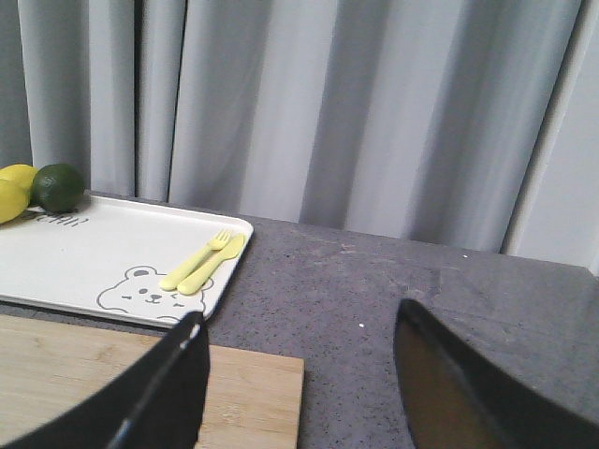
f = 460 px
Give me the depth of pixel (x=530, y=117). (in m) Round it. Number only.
0.65
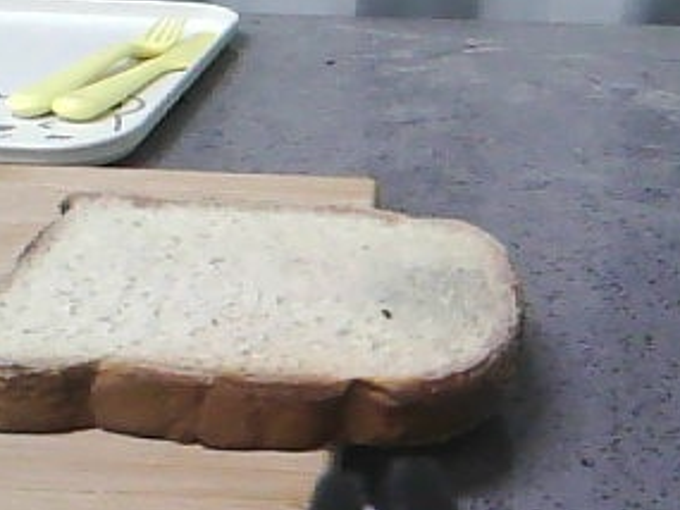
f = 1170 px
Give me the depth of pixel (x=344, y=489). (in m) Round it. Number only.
0.11
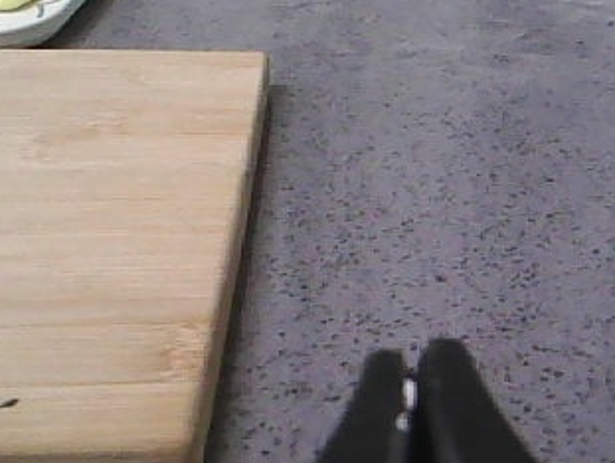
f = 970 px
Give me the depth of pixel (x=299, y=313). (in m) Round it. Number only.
0.28
